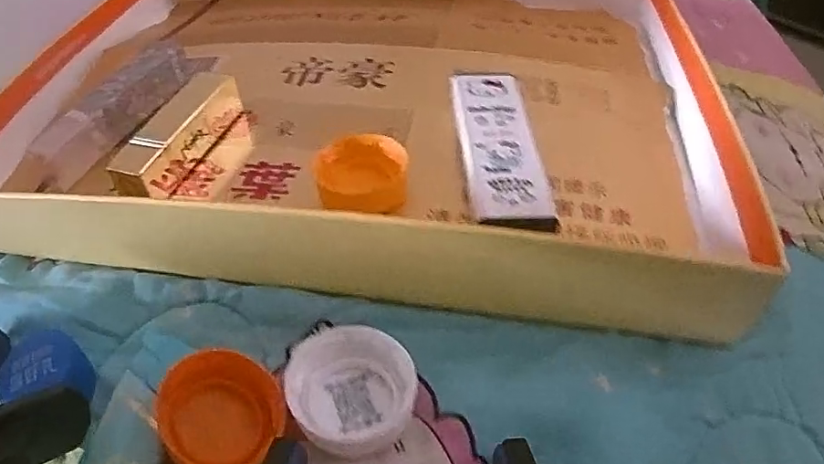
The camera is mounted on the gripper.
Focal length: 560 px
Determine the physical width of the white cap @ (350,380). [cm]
The white cap @ (350,380) has a width of 3.1 centimeters.
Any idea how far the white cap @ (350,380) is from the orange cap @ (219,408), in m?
The white cap @ (350,380) and the orange cap @ (219,408) sit about 0.033 meters from each other.
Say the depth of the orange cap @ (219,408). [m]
From the lens, the orange cap @ (219,408) is about 0.123 meters away.
